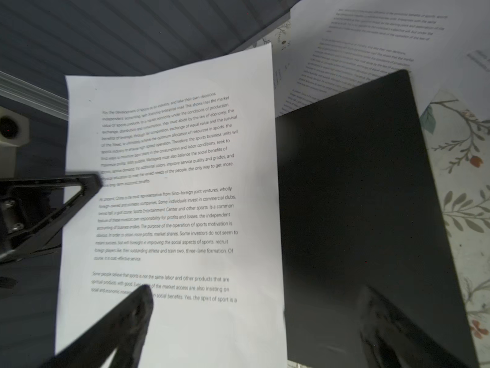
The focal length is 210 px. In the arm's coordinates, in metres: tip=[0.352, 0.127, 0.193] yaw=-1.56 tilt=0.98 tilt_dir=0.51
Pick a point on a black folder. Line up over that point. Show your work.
Black folder: at (363, 233)
Where the gripper would land: (345, 274)
Error right in the image ≈ 0.025 m
Error up in the image ≈ 0.041 m
Image right, in the arm's axes = (cos(yaw), sin(yaw)) = (cos(-1.56), sin(-1.56)) = (0.011, -1.000)
Image up, in the arm's axes = (-sin(yaw), cos(yaw)) = (1.000, 0.011)
Move = error right * image right + error up * image up = 0.025 * (0.011, -1.000) + 0.041 * (1.000, 0.011) = (0.041, -0.025) m
Goal = tip + move = (0.352, 0.127) + (0.041, -0.025) = (0.393, 0.102) m
Distance to move = sqrt(0.041^2 + (-0.025)^2) = 0.048 m
Lined up to begin with (within 0.02 m)? 0.048 >= 0.02, so no
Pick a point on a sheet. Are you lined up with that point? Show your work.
Sheet: at (178, 226)
Where the gripper would land: (345, 274)
Error right in the image ≈ -0.106 m
Error up in the image ≈ 0.042 m
Image right, in the arm's axes = (cos(yaw), sin(yaw)) = (cos(-1.56), sin(-1.56)) = (0.011, -1.000)
Image up, in the arm's axes = (-sin(yaw), cos(yaw)) = (1.000, 0.011)
Move = error right * image right + error up * image up = -0.106 * (0.011, -1.000) + 0.042 * (1.000, 0.011) = (0.041, 0.106) m
Goal = tip + move = (0.352, 0.127) + (0.041, 0.106) = (0.393, 0.233) m
Distance to move = sqrt(0.041^2 + 0.106^2) = 0.114 m
Lined up (within 0.02 m)? 0.114 >= 0.02, so no
